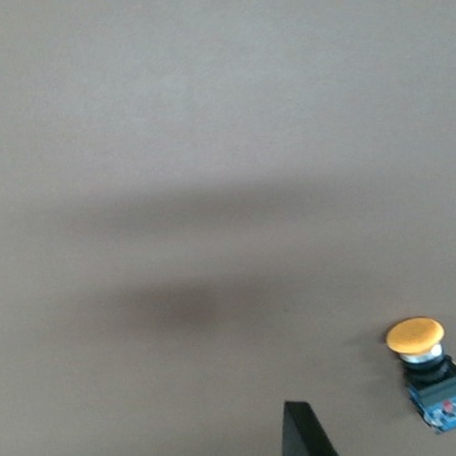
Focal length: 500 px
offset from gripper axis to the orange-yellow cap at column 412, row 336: right 18.5cm / down 3.8cm
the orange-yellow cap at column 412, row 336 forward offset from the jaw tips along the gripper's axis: 19.0cm
